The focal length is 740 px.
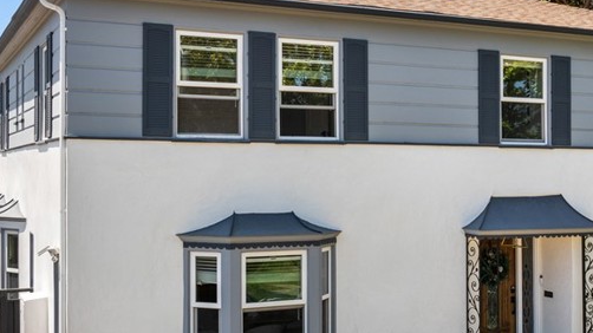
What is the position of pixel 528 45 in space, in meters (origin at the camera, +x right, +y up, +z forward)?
(3.72, 1.94, 11.67)

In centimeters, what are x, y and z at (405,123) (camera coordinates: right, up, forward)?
(162, 64, 1085)

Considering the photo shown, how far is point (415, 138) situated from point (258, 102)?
8.15 ft

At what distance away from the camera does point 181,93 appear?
32.2 feet

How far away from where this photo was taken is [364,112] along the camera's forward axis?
1058 centimetres

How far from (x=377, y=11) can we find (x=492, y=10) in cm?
305

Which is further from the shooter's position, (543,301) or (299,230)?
(543,301)

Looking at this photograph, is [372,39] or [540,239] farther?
[540,239]

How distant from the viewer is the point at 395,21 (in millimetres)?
10708

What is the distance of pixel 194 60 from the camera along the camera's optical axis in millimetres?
9880

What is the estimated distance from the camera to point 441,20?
10810 mm

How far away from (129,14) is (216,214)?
9.07 ft

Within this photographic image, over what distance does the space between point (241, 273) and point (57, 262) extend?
2384 mm

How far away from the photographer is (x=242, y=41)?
10.1 meters

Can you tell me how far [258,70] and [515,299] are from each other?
6203 mm

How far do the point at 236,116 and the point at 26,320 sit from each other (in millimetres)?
3987

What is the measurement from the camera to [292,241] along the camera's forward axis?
381 inches

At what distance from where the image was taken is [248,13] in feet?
32.8

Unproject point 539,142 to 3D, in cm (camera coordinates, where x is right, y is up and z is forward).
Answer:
(392, 39, 1175)

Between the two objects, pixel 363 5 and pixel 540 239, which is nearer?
pixel 363 5

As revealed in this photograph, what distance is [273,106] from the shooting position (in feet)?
33.0
